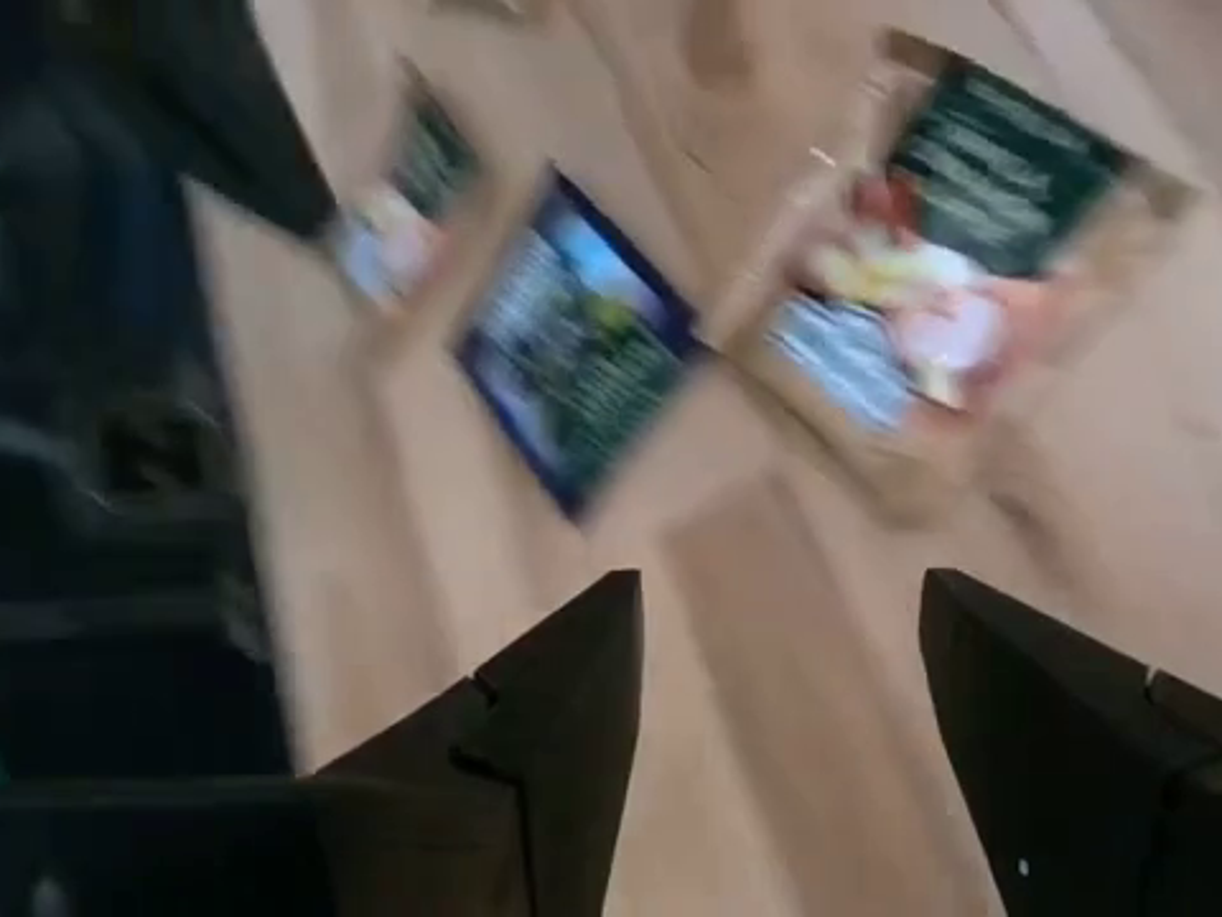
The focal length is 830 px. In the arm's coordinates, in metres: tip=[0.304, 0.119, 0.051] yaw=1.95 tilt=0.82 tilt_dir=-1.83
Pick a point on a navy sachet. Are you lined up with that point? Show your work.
Navy sachet: at (579, 334)
Spot straight below the gripper: (980, 579)
Offset right in the picture ≈ -0.098 m
Offset up in the picture ≈ 0.059 m
Picture right, in the arm's axes = (cos(yaw), sin(yaw)) = (cos(1.95), sin(1.95)) = (-0.370, 0.929)
Picture up, in the arm's axes = (-sin(yaw), cos(yaw)) = (-0.929, -0.370)
Move = offset right × picture right + offset up × picture up = -0.098 × (-0.370, 0.929) + 0.059 × (-0.929, -0.370) = (-0.019, -0.113) m
New position = tip + move = (0.304, 0.119) + (-0.019, -0.113) = (0.285, 0.006) m
Distance to move = √((-0.019)² + (-0.113)²) = 0.115 m
Lined up (within 0.02 m)? 0.115 ≥ 0.02, so no
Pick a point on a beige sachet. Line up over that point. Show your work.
Beige sachet: at (958, 215)
Spot straight below the gripper: (980, 579)
Offset right in the picture ≈ 0.000 m
Offset up in the picture ≈ 0.068 m
Picture right, in the arm's axes = (cos(yaw), sin(yaw)) = (cos(1.95), sin(1.95)) = (-0.370, 0.929)
Picture up, in the arm's axes = (-sin(yaw), cos(yaw)) = (-0.929, -0.370)
Move = offset right × picture right + offset up × picture up = 0.000 × (-0.370, 0.929) + 0.068 × (-0.929, -0.370) = (-0.063, -0.025) m
New position = tip + move = (0.304, 0.119) + (-0.063, -0.025) = (0.241, 0.094) m
Distance to move = √((-0.063)² + (-0.025)²) = 0.068 m
Lined up before moving (within 0.02 m)? 0.068 ≥ 0.02, so no
